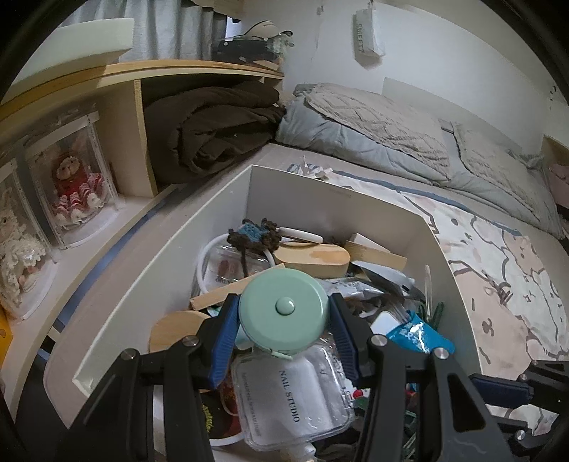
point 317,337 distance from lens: 4 in
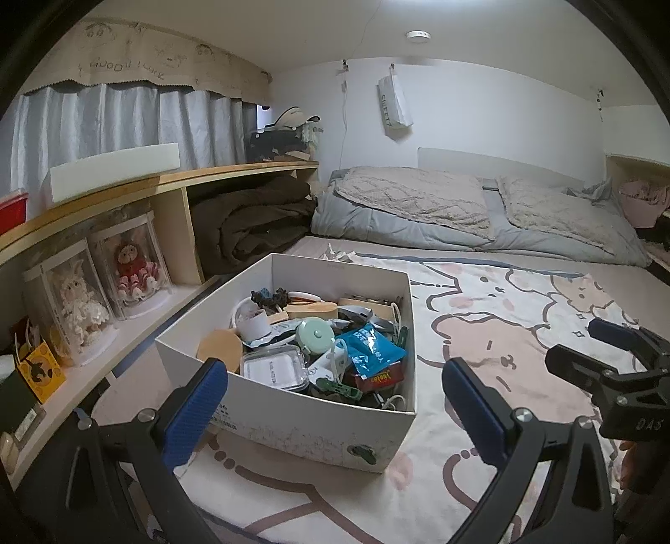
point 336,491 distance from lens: 8 in
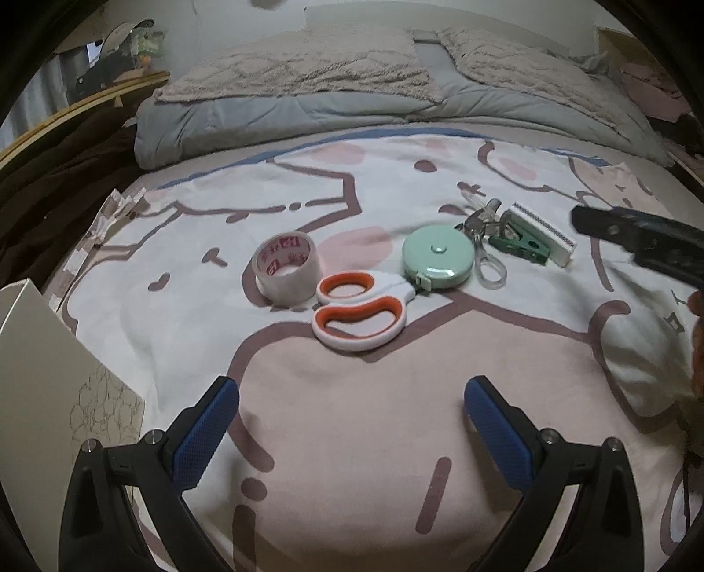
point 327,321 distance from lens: 6 in
